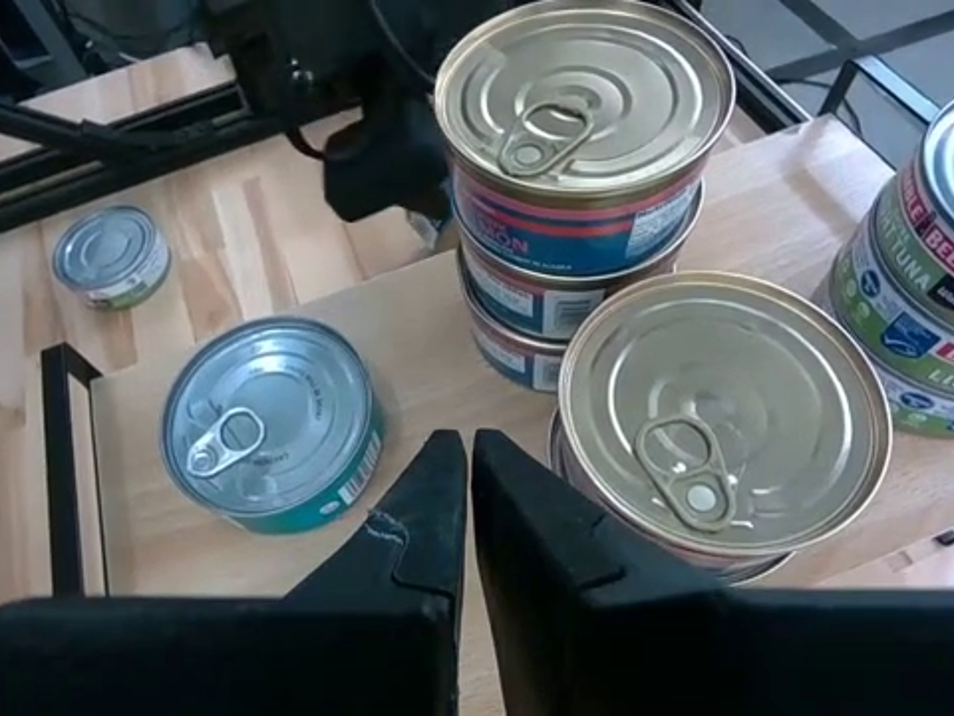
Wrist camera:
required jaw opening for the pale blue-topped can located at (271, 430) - 9 centimetres.
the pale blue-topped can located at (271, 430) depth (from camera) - 25 centimetres.
